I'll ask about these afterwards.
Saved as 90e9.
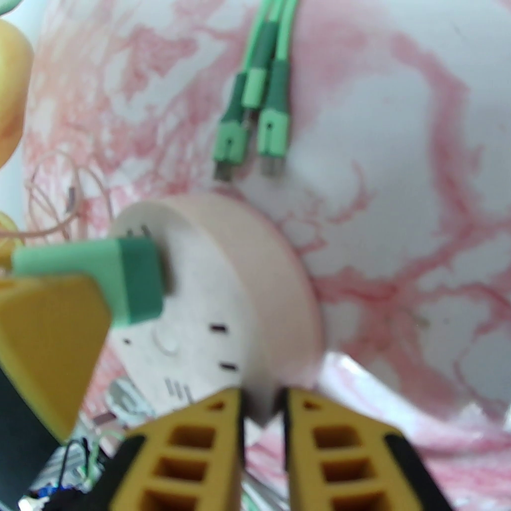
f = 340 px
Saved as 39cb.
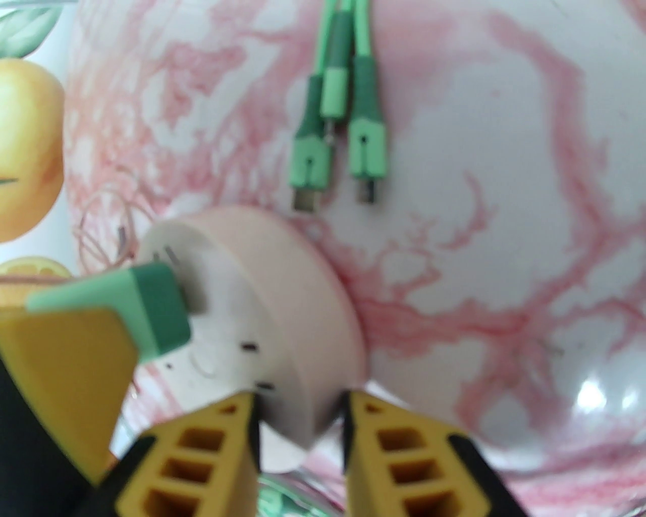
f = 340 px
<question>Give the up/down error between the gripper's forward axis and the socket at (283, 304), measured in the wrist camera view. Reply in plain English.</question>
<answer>That's 3.3 cm up, gripper frame.</answer>
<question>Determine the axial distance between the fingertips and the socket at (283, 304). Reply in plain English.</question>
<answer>Estimated 1.0 cm.</answer>
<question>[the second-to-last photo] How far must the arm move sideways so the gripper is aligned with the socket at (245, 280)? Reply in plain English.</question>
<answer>I'd say 0.8 cm left.</answer>
